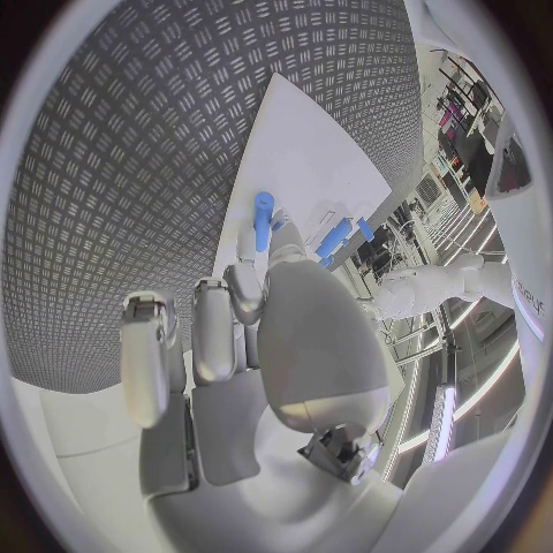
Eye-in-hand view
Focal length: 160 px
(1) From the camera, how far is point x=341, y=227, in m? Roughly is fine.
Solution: 0.20 m from the camera.
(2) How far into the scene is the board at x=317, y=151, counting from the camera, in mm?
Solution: 107 mm or so.
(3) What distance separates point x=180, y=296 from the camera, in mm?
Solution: It's about 163 mm away.
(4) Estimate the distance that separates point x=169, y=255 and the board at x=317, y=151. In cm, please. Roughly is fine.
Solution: Looks like 14 cm.
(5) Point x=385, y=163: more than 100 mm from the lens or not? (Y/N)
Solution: Y
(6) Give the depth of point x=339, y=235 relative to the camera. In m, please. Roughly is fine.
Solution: The camera is 0.21 m from point x=339, y=235.
